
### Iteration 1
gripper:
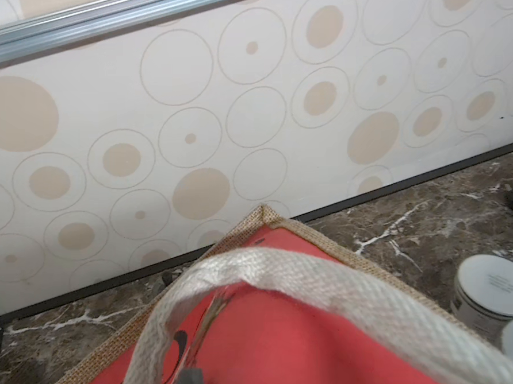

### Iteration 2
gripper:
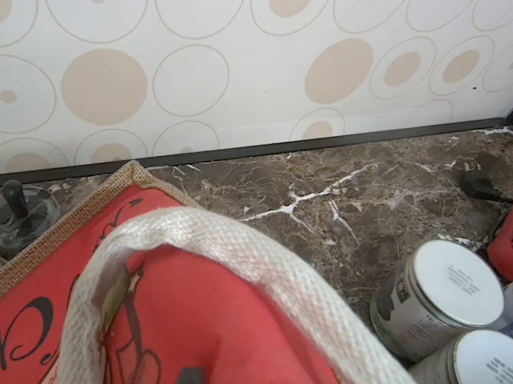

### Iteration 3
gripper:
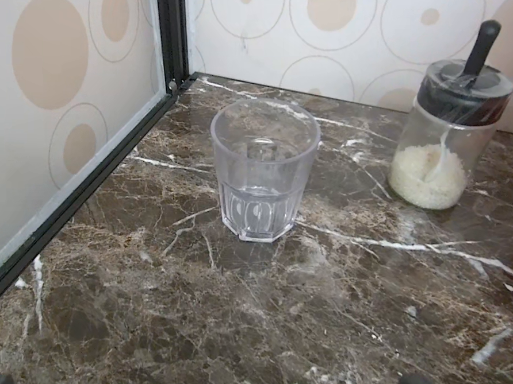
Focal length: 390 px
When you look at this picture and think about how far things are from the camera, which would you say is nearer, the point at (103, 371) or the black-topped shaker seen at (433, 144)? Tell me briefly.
The point at (103, 371), it seems.
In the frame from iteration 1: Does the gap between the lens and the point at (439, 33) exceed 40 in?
no
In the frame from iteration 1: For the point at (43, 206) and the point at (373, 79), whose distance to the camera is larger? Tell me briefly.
The point at (373, 79) is more distant.
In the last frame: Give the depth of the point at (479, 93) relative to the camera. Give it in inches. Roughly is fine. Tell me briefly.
It's 12 in away.
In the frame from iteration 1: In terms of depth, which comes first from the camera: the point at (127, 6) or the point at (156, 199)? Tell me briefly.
The point at (127, 6) is nearer.
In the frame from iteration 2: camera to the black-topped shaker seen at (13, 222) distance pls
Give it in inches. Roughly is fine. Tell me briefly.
12 in.
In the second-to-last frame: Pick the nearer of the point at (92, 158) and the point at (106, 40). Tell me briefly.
The point at (106, 40) is in front.
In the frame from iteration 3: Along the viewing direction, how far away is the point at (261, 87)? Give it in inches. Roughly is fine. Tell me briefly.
21 in or so.
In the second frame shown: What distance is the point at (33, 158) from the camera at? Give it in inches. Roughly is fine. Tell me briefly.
Approximately 19 in.
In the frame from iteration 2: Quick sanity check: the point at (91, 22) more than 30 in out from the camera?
no
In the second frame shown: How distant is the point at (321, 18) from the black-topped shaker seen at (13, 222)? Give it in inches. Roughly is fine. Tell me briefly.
16 in
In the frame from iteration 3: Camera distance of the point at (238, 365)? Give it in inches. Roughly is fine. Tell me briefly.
Estimated at 10 in.
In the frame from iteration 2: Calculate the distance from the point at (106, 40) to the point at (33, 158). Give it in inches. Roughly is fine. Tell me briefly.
That's roughly 8 in.
